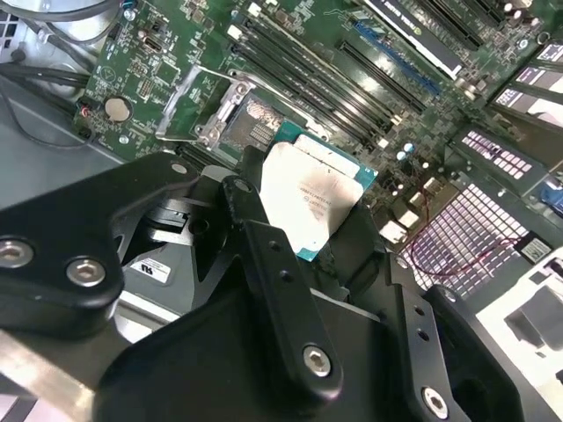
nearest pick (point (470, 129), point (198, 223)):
point (198, 223)
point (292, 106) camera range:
0.297 m
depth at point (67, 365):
0.056 m
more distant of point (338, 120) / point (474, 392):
point (338, 120)
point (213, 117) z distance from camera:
0.294 m
